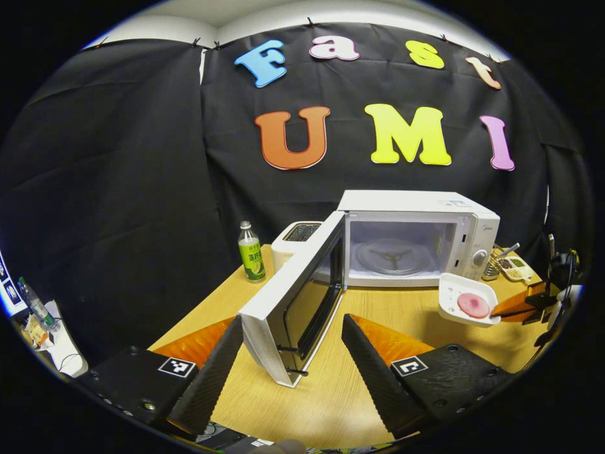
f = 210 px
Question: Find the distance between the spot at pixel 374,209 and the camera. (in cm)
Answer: 42.3 cm.

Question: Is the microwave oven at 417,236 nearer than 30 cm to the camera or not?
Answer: No.

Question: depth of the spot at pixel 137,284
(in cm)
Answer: 59.1 cm.

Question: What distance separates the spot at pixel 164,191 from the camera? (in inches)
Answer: 25.7 in.

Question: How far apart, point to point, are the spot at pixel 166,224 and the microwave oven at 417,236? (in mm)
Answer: 923 mm.

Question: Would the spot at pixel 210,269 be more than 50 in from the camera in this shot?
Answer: No.

